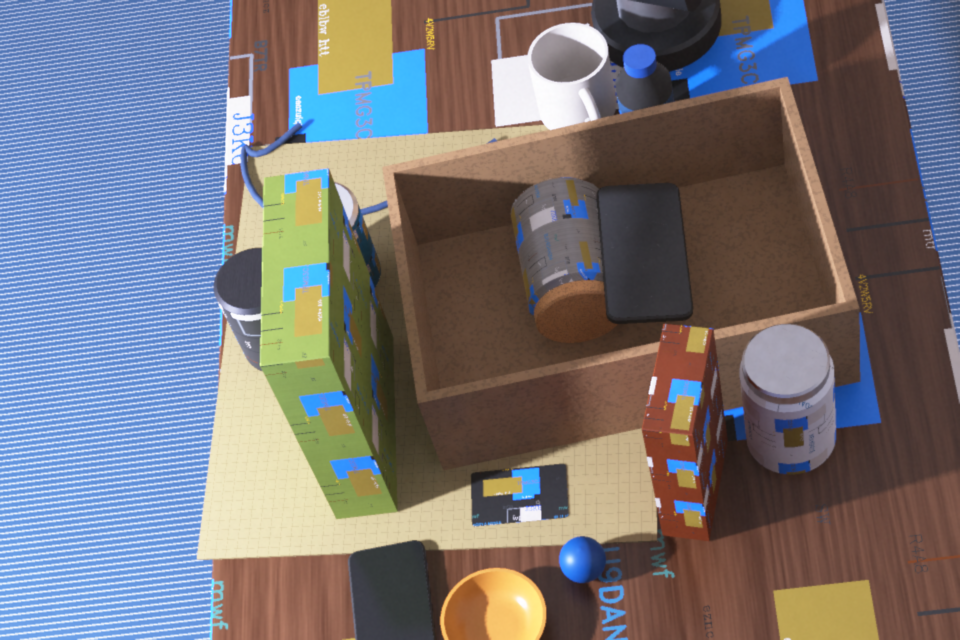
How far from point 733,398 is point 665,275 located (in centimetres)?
12.4

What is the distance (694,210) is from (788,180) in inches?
3.71

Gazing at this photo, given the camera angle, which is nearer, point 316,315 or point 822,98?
point 316,315

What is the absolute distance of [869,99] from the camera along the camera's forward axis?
1.911 metres

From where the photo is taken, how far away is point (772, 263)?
1.820m

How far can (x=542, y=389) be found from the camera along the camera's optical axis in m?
1.674

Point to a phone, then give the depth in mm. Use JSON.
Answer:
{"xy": [644, 253], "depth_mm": 1757}

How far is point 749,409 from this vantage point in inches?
64.66

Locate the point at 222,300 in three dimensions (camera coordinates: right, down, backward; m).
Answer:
(-0.232, -0.018, -1.770)

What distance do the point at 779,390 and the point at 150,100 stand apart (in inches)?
64.82

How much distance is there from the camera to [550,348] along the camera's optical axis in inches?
71.28

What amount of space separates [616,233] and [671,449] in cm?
28.3

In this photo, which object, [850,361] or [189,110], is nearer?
[850,361]

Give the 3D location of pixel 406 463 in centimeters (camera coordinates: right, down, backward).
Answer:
(-6.6, 13.0, -177.3)

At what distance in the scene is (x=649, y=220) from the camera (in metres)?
1.780

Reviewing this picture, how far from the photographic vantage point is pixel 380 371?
1753mm

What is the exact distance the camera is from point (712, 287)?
1.817 meters

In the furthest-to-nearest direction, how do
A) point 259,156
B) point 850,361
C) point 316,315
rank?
1. point 259,156
2. point 850,361
3. point 316,315
